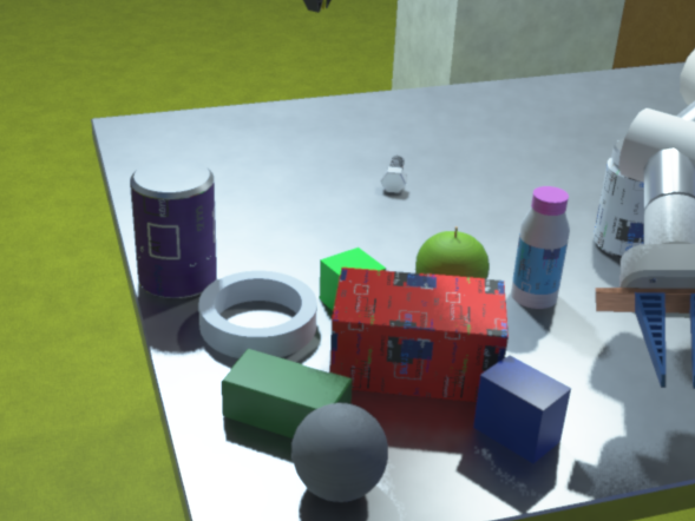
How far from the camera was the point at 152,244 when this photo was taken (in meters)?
0.87

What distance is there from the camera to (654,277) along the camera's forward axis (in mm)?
740

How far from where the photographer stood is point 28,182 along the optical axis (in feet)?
8.45

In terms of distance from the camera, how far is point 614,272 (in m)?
0.98

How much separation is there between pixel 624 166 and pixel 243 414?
0.38m

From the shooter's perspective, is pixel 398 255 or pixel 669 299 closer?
pixel 669 299

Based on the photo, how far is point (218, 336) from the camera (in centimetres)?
83.4

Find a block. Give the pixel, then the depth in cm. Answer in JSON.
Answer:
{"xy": [522, 408], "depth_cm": 73.2}

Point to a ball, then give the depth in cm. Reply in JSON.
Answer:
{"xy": [340, 452], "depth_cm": 66.3}

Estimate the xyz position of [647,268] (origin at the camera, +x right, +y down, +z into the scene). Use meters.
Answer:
(0.216, 0.006, 0.742)

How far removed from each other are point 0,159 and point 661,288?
227.8 centimetres

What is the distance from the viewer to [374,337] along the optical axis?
0.78m

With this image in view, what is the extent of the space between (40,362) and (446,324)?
4.438 ft

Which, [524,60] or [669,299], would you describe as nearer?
[669,299]

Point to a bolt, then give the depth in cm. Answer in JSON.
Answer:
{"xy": [394, 176], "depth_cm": 108.6}

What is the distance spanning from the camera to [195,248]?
881 millimetres

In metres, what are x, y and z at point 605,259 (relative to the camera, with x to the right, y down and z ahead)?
(0.251, -0.001, 0.996)

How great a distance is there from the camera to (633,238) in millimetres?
981

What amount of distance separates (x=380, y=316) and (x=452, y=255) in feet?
0.43

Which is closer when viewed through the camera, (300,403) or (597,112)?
(300,403)
